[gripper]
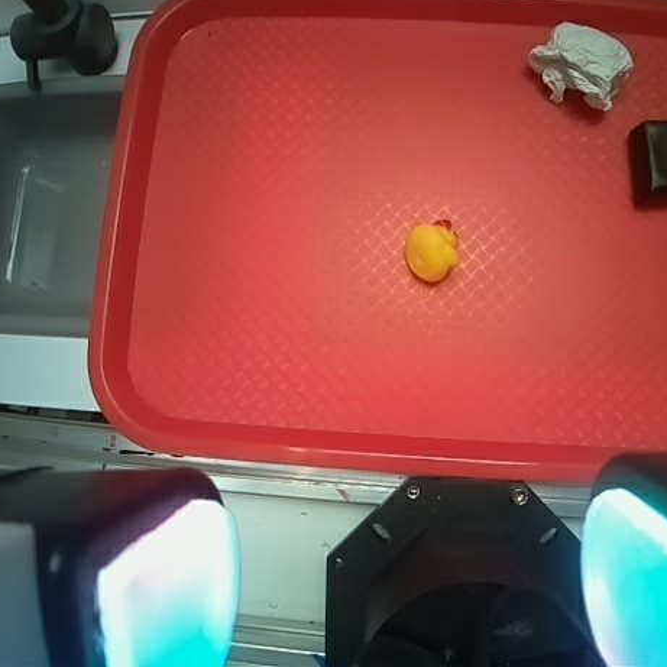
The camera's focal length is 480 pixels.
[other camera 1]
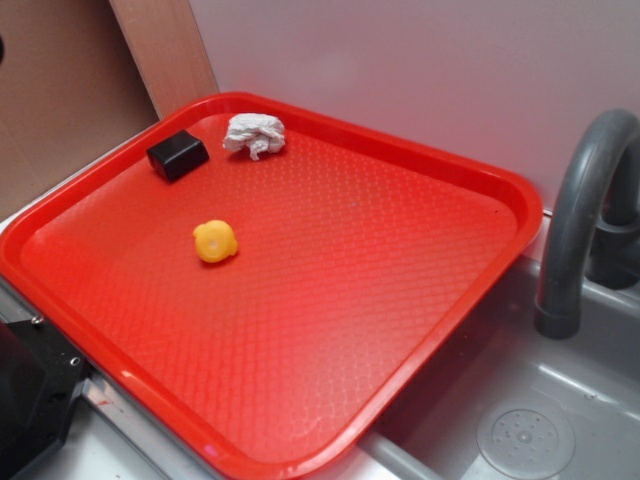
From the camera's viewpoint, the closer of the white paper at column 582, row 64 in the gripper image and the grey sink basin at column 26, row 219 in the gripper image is the white paper.
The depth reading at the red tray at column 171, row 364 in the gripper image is 31.9 cm.
